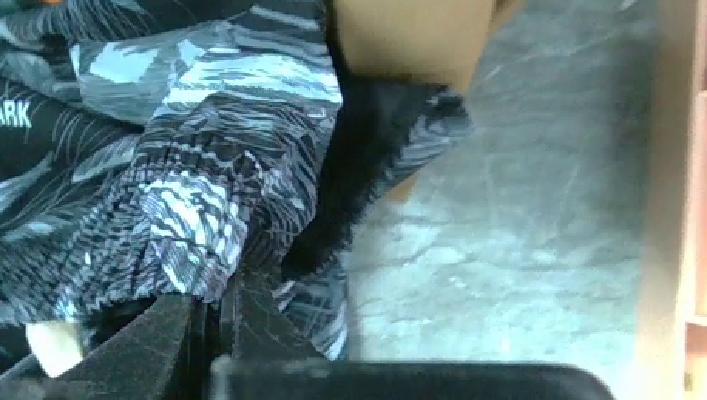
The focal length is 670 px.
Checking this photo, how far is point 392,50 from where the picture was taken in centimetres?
18.4

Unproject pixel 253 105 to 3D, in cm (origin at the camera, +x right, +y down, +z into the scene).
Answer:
(-2.4, -2.2, 15.8)

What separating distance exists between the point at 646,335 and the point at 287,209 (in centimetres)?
19.0

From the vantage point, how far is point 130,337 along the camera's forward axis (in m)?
0.091

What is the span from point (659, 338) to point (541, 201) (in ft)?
0.224

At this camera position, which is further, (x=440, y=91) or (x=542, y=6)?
(x=542, y=6)

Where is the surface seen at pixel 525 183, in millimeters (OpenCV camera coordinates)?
(71, -7, 298)

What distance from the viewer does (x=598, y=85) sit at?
0.297 metres

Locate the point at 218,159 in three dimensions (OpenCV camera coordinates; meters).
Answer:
(-0.030, -0.009, 0.144)

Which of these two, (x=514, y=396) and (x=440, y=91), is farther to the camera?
(x=440, y=91)

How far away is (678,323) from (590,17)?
0.423 feet

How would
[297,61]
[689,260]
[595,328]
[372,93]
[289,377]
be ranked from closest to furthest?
1. [289,377]
2. [297,61]
3. [372,93]
4. [689,260]
5. [595,328]

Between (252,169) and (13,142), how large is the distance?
101mm

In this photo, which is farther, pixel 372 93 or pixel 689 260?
pixel 689 260

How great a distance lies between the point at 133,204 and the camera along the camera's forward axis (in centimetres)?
14.2

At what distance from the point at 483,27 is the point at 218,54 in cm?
7.9

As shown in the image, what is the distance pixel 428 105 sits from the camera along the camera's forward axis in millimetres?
191

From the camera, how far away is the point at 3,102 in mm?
200

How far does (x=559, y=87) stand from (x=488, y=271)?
8.3cm

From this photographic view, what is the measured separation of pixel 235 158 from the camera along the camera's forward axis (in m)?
0.145

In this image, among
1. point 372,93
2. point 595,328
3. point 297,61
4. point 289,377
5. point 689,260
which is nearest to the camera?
point 289,377

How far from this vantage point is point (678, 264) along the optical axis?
25.9cm

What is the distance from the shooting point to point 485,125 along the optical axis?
30.0cm
